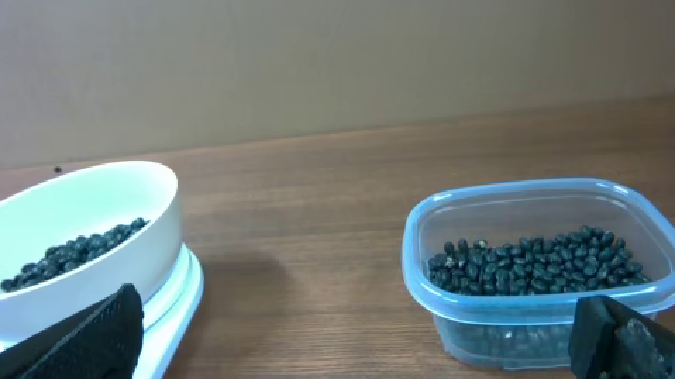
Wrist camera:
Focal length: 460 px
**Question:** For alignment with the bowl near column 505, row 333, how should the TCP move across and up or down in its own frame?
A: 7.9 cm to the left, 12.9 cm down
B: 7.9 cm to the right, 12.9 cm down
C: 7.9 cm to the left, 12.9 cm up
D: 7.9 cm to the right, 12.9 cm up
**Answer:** B: 7.9 cm to the right, 12.9 cm down

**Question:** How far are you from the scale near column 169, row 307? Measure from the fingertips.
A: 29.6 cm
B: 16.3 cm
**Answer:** A: 29.6 cm

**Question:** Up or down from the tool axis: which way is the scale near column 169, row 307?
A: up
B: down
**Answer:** B: down

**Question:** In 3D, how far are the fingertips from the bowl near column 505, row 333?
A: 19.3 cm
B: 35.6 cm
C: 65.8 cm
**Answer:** A: 19.3 cm

